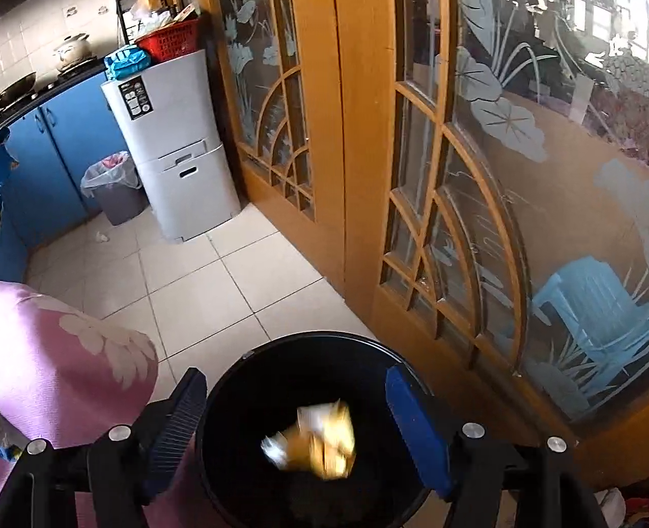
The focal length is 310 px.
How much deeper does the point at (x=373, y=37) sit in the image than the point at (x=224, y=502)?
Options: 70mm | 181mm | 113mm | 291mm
181mm
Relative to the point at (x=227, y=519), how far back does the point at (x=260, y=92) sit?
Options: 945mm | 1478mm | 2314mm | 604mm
604mm
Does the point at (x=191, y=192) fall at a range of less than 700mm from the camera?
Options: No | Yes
No
